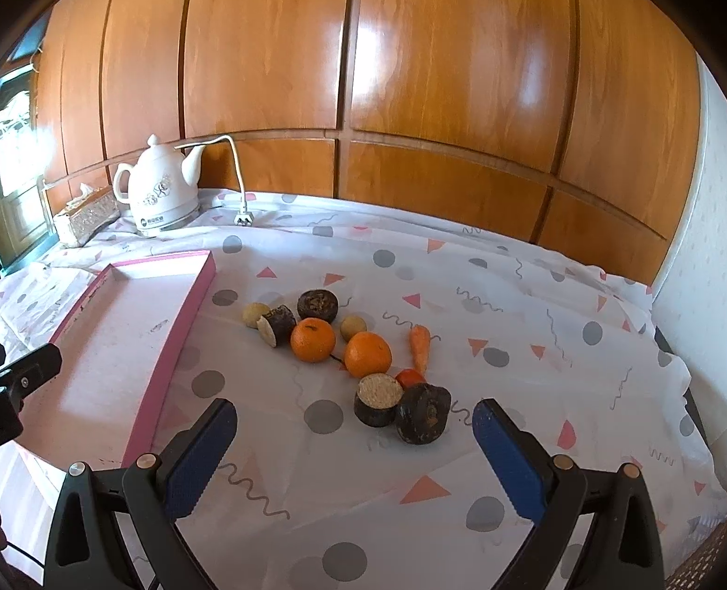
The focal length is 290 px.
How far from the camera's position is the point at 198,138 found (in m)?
0.48

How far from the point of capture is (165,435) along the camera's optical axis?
160 mm

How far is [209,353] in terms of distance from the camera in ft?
0.76

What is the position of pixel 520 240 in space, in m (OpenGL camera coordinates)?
(0.301, 0.109, -0.483)

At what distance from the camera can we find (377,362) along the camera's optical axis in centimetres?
22.2

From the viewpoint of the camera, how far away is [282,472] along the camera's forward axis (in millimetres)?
159

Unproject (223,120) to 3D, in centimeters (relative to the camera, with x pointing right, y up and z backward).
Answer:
(-27.9, 36.3, -45.4)

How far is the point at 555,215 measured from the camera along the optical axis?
43.6cm

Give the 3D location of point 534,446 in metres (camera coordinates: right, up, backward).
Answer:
(0.054, -0.046, -0.068)

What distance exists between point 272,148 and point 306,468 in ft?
1.72

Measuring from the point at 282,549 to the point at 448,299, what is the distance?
31.4cm

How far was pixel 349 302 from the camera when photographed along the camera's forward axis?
32.3 cm

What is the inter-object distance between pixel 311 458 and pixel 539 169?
20.99 inches

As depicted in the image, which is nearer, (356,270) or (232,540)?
(232,540)

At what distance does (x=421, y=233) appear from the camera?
454 mm

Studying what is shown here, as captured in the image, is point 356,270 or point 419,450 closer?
point 419,450

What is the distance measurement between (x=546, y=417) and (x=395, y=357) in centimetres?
16.2

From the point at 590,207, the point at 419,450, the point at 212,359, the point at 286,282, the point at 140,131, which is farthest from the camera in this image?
the point at 140,131

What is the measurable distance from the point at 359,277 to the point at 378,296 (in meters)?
0.04

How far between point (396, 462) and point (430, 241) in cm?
29.9

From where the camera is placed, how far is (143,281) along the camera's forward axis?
30.8cm

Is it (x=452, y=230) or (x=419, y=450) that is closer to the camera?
(x=419, y=450)

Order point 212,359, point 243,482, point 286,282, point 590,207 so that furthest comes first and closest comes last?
1. point 590,207
2. point 286,282
3. point 212,359
4. point 243,482
